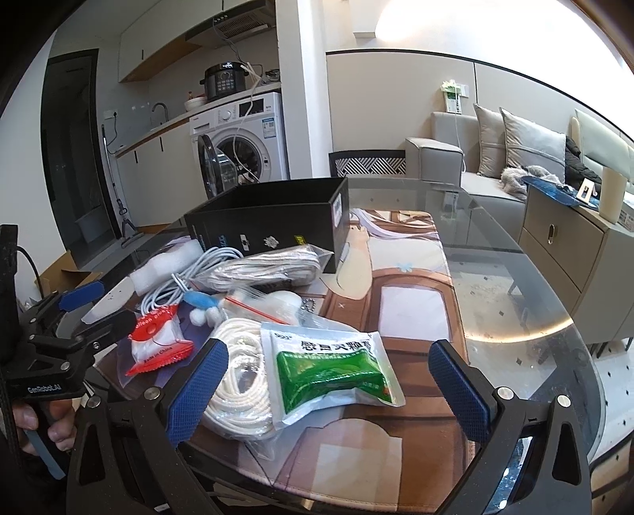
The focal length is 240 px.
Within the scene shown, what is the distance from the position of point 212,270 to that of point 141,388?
0.118m

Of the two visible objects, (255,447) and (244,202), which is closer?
(255,447)

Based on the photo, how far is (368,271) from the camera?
24.5cm

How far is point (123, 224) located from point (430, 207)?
2476mm

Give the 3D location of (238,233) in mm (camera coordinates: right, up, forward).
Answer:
(-95, 42, 242)

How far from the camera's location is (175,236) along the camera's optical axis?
397 millimetres

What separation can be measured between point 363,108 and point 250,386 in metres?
1.747

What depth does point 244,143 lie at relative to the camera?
1.138 m

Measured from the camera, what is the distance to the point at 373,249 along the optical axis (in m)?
0.283

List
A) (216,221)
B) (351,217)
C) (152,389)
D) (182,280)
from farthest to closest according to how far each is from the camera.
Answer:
(351,217), (216,221), (182,280), (152,389)

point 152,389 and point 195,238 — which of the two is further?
point 195,238

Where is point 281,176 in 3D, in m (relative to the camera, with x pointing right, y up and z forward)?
(-0.250, 0.520, 1.210)

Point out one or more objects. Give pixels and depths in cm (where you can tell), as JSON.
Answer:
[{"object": "bagged grey cord", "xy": [270, 269]}, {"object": "printed mat", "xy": [412, 305], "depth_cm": 19.7}, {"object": "box", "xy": [274, 218], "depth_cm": 22.4}, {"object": "green sachet", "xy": [329, 372], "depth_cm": 12.5}, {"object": "bagged white rope", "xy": [242, 380]}]

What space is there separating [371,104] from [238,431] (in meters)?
1.776

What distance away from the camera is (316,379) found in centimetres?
11.9

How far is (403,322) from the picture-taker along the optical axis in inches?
7.17

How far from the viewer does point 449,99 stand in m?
1.128

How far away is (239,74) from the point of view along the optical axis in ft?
3.410
